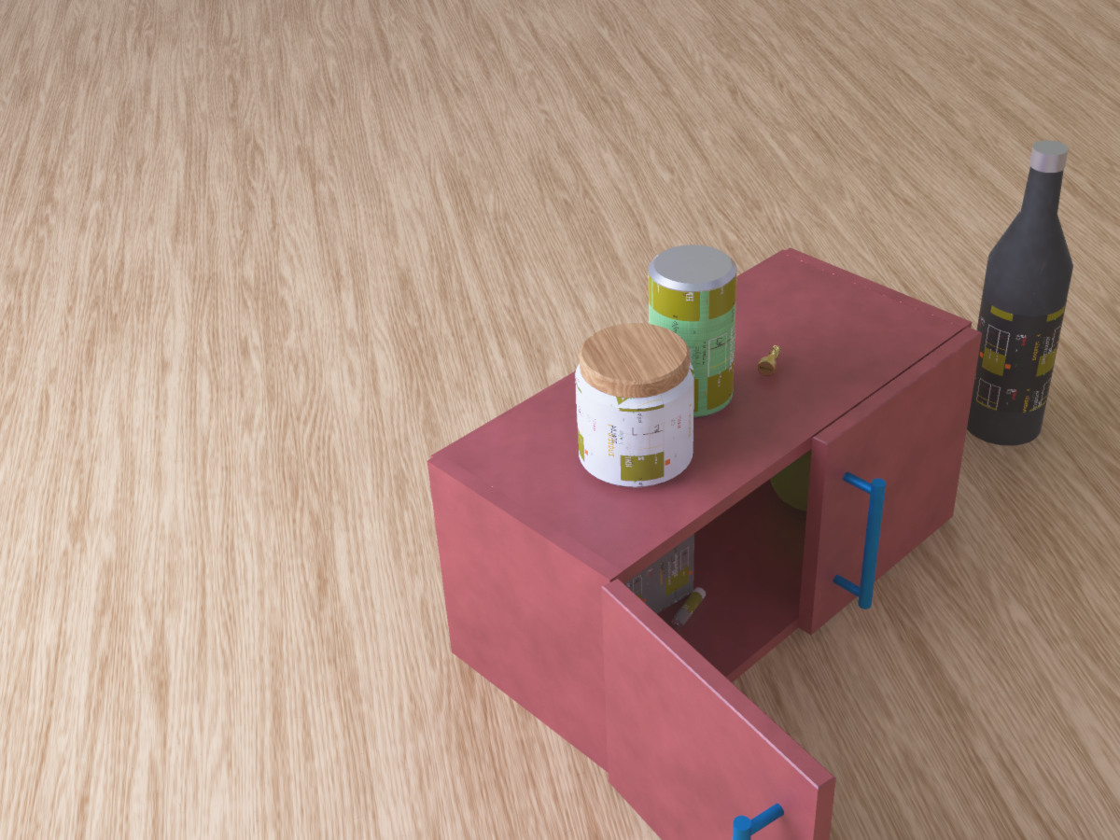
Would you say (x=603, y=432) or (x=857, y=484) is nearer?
(x=603, y=432)

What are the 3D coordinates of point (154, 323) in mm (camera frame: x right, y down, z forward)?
(-476, -113, 1631)

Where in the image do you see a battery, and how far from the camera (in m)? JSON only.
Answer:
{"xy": [688, 608], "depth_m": 1.175}

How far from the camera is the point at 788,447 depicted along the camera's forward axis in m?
1.050

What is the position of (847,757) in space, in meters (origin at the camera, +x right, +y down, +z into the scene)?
(0.220, 0.259, 1.068)

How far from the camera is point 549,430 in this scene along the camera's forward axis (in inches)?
42.54

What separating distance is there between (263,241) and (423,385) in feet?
1.353

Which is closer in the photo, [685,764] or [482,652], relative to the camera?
[685,764]

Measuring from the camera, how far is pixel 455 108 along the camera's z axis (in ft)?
6.868

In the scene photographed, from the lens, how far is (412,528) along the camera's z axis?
131.0 centimetres

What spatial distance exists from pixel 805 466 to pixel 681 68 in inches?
43.79

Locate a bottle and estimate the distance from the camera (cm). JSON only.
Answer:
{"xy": [1023, 310], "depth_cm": 128.0}

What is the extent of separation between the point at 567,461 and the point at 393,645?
25.9 cm

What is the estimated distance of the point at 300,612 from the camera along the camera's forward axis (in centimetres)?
122.4

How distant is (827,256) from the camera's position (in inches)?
66.41

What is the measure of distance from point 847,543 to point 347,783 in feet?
1.458

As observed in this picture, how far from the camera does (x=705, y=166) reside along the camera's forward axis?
6.227 ft

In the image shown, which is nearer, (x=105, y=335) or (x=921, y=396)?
(x=921, y=396)

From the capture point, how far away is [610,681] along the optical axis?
98.2cm
